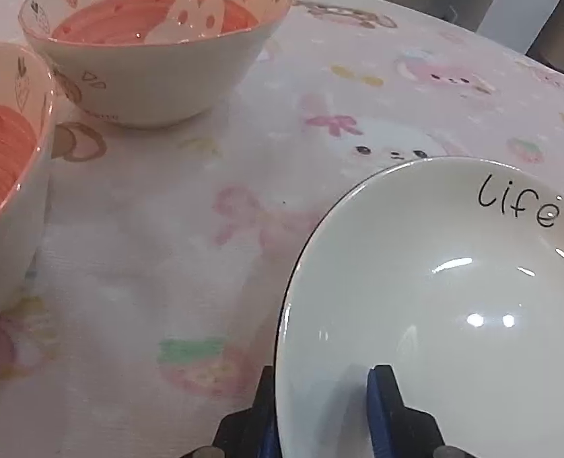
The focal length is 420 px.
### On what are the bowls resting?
On a patterned tablecloth

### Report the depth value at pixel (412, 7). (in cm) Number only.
107.4

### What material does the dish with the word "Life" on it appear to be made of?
It appears to be made of glazed ceramic.

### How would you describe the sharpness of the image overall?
Somewhat soft and slightly blurry

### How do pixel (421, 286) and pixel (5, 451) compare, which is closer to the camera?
pixel (5, 451)

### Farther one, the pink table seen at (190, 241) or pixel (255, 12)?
pixel (255, 12)

